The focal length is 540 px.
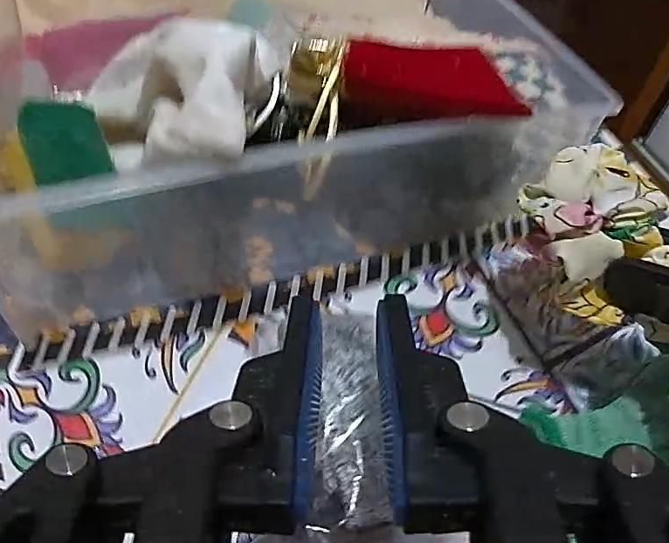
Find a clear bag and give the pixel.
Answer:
(348, 400)

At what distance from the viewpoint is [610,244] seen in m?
0.17

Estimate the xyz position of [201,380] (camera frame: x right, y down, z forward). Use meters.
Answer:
(-0.047, 0.040, 0.187)

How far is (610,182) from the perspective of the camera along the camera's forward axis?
0.586 feet

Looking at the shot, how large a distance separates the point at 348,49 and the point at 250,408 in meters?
0.15

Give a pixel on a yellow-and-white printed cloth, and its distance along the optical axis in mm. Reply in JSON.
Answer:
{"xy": [596, 216], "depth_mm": 173}

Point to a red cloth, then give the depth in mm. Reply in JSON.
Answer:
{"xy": [431, 81], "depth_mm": 184}

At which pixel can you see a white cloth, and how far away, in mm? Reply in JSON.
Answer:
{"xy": [195, 90], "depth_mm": 144}

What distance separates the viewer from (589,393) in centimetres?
20.5

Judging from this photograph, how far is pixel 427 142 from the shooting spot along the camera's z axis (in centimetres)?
17.2

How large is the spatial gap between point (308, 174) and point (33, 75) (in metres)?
0.18

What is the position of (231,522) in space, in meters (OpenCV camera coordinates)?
(-0.015, 0.037, 0.071)

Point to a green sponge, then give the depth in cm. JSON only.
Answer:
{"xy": [64, 142], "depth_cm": 17.7}

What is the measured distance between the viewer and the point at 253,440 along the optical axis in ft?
0.26

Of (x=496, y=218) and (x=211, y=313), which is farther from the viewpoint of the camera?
(x=496, y=218)

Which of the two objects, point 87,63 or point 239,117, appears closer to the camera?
point 239,117

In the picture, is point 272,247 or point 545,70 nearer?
point 272,247

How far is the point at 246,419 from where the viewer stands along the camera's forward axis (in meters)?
0.08

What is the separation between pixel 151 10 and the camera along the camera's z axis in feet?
0.80

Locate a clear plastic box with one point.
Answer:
(265,190)

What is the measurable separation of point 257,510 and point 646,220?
0.555ft

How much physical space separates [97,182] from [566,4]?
8.137 ft

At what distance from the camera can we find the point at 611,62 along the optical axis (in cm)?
190.6
